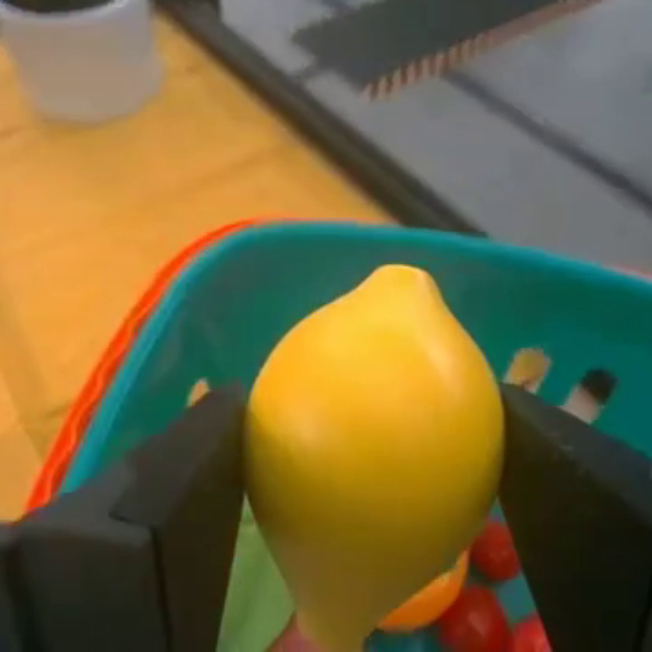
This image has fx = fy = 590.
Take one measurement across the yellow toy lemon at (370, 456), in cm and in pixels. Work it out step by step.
True size ≈ 4.6 cm
Edge pixels: (286, 334), (448, 570)
Size in pixels = √((448 - 286)² + (570 - 334)²) = 286 px
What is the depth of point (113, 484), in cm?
6.9
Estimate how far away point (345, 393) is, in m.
0.084
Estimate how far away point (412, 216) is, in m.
0.349
